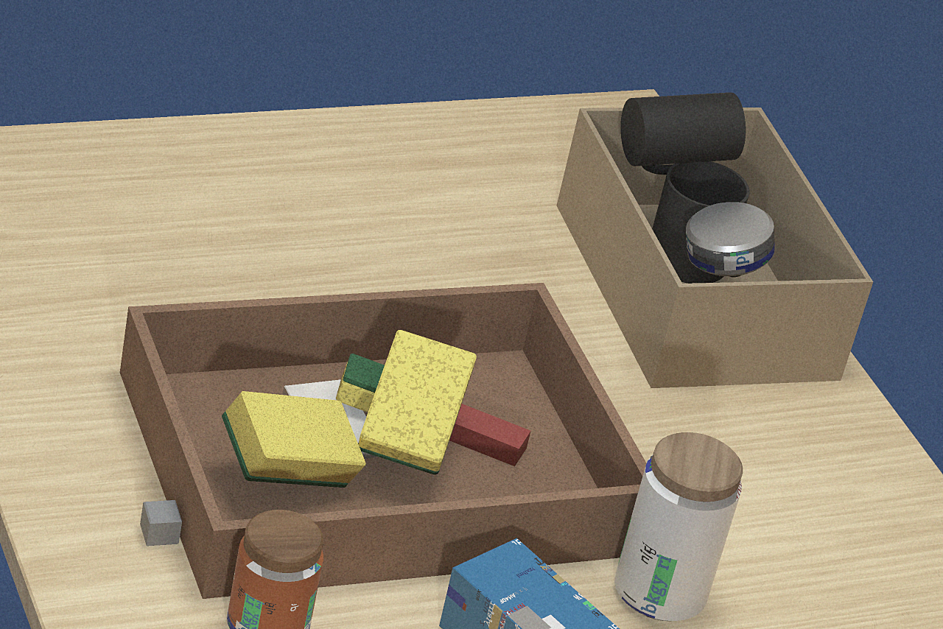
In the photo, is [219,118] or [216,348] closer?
[216,348]

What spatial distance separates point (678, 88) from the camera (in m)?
4.914

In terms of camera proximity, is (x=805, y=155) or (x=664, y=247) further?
(x=805, y=155)

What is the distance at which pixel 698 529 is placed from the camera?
2.259 metres

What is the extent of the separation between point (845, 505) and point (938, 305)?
205.4 centimetres

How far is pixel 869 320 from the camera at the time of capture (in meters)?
4.427

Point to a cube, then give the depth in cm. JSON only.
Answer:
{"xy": [160, 523], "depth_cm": 227.3}

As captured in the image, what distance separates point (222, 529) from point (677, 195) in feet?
2.288

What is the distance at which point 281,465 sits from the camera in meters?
2.310

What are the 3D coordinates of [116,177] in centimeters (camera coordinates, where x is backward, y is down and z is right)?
(-271.3, -13.6, -35.3)

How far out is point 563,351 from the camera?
98.67 inches

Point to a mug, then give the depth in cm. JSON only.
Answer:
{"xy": [682, 129], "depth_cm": 267.0}

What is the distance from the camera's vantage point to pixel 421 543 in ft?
7.517

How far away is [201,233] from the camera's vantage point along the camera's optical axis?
104.77 inches

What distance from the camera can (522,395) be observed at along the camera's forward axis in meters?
2.541

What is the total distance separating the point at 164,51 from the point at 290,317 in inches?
90.54

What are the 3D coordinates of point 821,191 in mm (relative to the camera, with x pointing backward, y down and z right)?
(-4720, -213, 605)

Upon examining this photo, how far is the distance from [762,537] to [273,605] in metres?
0.496

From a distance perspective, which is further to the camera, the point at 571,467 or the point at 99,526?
the point at 571,467
